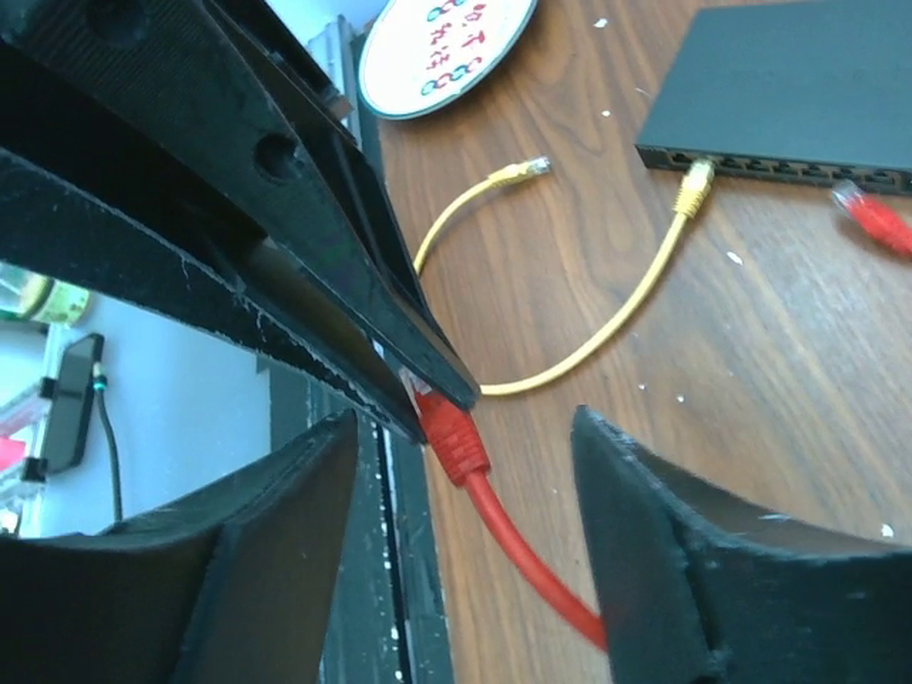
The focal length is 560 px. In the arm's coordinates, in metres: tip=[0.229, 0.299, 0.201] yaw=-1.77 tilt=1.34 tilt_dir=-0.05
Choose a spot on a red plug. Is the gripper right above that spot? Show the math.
Red plug: at (872, 214)
Spot straight below the gripper: (462, 418)
Error right in the image ≈ 0.129 m
Error up in the image ≈ 0.127 m
Image right, in the arm's axes = (cos(yaw), sin(yaw)) = (cos(-1.77), sin(-1.77)) = (-0.198, -0.980)
Image up, in the arm's axes = (-sin(yaw), cos(yaw)) = (0.980, -0.198)
Move = error right × image right + error up × image up = 0.129 × (-0.198, -0.980) + 0.127 × (0.980, -0.198) = (0.099, -0.152) m
New position = tip + move = (0.229, 0.299) + (0.099, -0.152) = (0.328, 0.147) m
Distance to move = √(0.099² + (-0.152)²) = 0.181 m
Lined up (within 0.02 m)? 0.181 ≥ 0.02, so no
